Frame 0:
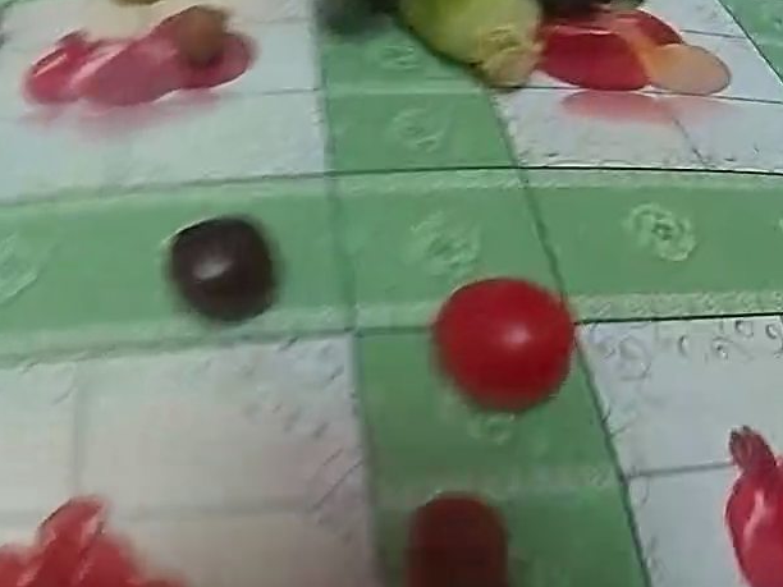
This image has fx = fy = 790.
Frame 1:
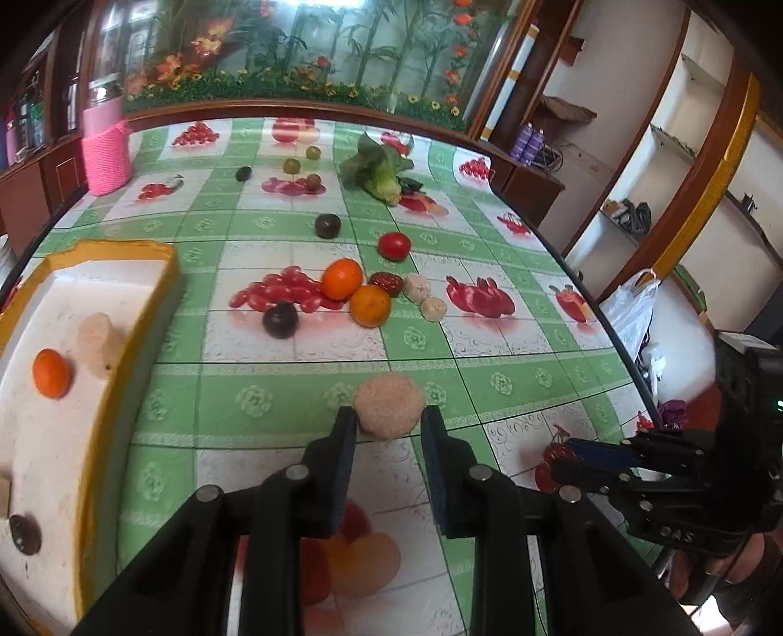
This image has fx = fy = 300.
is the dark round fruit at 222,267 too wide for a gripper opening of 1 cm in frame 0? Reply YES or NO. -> YES.
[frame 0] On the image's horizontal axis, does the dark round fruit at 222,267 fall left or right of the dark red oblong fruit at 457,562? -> Left.
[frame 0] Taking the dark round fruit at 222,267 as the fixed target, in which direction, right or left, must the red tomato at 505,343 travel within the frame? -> Left.
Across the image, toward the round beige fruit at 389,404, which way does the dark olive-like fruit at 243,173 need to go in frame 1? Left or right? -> Right.
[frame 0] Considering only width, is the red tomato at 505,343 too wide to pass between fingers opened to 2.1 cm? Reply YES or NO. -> YES.
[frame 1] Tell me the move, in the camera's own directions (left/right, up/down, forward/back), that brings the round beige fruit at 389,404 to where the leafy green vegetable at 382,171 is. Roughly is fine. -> Left 1 cm; up 25 cm; forward 25 cm.
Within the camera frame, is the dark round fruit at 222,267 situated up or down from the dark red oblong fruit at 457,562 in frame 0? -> Up.
